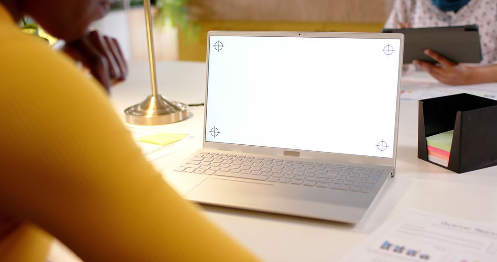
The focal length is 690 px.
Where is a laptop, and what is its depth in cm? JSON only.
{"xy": [296, 122], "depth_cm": 117.5}
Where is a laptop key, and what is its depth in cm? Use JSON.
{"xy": [240, 175], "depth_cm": 109.7}
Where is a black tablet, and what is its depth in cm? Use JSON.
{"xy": [441, 42], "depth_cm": 173.2}
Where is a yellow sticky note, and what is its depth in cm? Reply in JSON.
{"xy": [162, 138], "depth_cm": 133.4}
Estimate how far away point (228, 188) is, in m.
1.060
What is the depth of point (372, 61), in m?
1.140
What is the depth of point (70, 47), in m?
0.763
